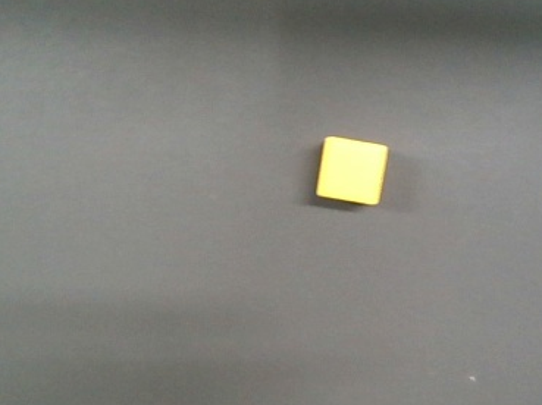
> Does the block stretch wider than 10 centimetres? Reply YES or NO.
NO
